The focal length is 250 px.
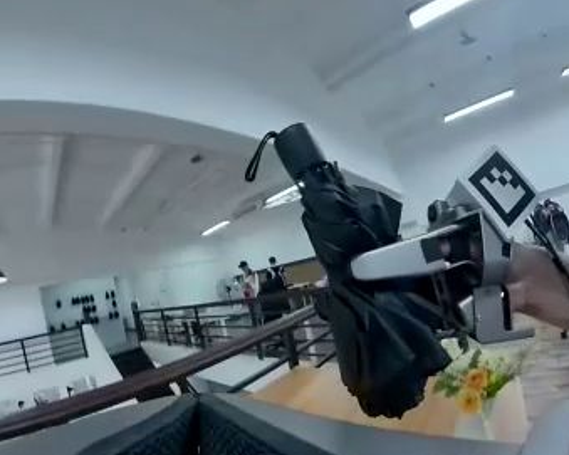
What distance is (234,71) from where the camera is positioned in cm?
189.0

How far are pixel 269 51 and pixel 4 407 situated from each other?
810.5 centimetres

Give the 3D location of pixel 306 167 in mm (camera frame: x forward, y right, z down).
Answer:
(259, 22, -59)

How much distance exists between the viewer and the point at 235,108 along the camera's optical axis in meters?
1.699

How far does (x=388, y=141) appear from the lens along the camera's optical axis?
5937 mm

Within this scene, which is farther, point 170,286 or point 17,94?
point 170,286

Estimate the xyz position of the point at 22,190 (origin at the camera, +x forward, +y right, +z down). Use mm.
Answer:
(2823, -4271, -882)

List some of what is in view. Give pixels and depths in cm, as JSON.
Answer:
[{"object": "umbrella", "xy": [358, 289], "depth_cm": 21.9}]

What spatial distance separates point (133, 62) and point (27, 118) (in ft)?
2.180

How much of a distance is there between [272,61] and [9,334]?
7150 mm

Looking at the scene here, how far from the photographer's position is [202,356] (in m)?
0.984

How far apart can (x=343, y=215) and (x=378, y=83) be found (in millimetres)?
4623

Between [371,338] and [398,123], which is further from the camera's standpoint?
[398,123]

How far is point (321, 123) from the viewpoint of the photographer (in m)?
2.954

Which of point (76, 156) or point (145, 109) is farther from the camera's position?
point (76, 156)

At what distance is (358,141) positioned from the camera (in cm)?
402.4

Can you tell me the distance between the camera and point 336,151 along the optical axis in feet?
9.804

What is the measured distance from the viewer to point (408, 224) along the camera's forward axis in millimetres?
5812
